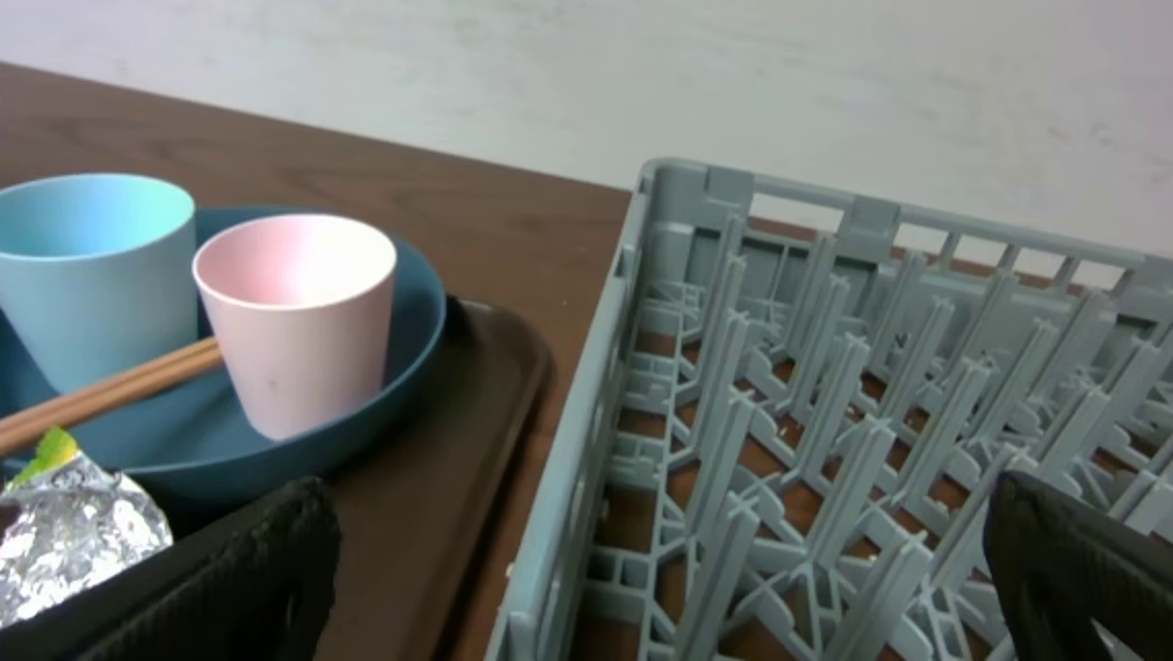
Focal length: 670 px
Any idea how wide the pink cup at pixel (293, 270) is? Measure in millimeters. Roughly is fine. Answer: ~67 millimetres
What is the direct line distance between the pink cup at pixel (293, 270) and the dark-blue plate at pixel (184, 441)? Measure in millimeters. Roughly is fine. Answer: ~85 millimetres
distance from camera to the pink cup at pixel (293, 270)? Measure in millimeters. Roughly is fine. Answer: ~303 millimetres
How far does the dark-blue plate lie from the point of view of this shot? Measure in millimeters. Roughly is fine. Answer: ~284 millimetres
